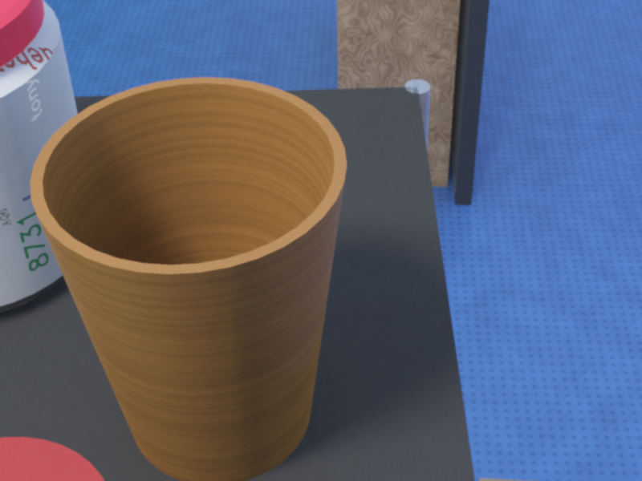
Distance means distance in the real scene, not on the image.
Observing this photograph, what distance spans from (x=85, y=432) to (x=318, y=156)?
0.378 feet

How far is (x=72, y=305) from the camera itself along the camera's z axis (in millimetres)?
377

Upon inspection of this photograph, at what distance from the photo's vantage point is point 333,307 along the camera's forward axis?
0.374m

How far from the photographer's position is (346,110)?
0.458 meters

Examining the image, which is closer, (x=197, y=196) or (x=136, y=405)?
(x=136, y=405)

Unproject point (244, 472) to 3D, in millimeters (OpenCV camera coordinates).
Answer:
(-22, 67, 318)

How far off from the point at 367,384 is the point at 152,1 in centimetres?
297.9

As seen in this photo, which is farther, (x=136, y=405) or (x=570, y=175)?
(x=570, y=175)

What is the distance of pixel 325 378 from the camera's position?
350 mm

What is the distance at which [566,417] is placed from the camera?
2039 mm

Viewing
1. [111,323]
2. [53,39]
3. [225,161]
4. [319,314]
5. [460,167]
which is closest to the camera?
[111,323]

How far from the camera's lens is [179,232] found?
330mm

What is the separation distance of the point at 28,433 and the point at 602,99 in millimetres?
2601

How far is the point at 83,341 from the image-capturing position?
0.365 meters

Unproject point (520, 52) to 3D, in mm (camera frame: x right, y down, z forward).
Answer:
(529, -499, 2949)

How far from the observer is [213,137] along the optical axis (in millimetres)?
314

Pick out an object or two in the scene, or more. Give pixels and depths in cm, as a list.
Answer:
- cup (197, 199): 32.5 cm

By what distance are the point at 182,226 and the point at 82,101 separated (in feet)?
0.522
